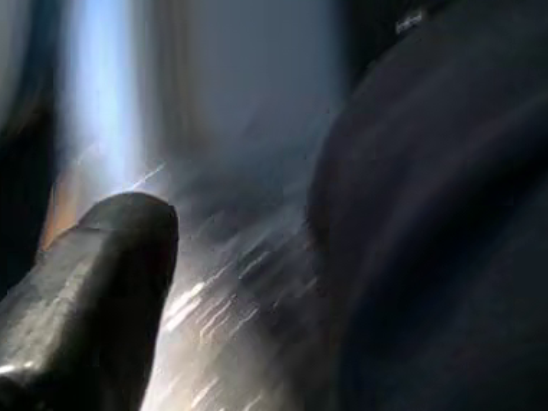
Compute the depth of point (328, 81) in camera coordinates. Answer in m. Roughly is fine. 0.25 metres
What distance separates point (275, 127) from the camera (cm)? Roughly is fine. 24 centimetres
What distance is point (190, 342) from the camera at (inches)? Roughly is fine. 6 inches
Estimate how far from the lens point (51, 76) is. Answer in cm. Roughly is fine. 27 centimetres
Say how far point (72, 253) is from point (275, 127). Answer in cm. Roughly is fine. 17 centimetres
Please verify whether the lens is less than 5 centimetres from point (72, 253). no
